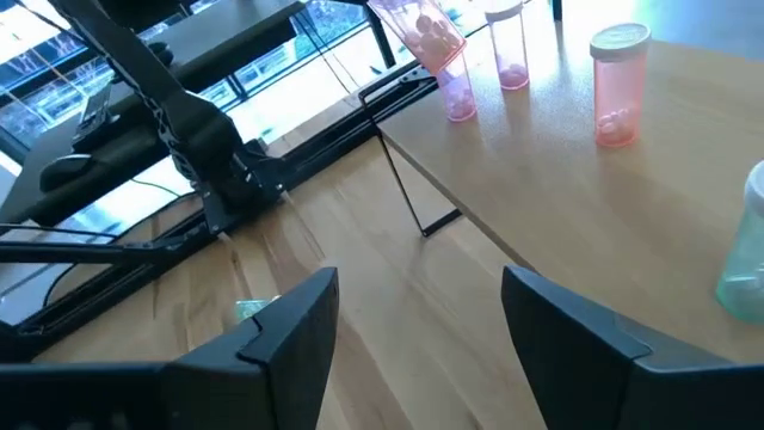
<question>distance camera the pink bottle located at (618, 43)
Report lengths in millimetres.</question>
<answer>186 mm</answer>
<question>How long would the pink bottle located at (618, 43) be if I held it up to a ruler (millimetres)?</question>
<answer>65 mm</answer>
